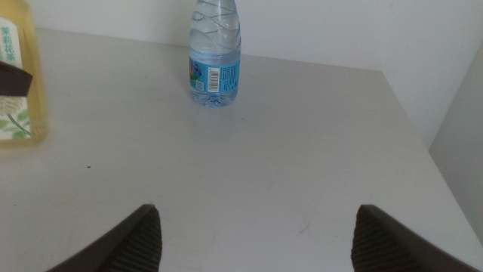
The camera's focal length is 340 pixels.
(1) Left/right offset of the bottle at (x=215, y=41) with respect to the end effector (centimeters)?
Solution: left: 3.7
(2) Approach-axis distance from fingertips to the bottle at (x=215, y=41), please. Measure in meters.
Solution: 0.311
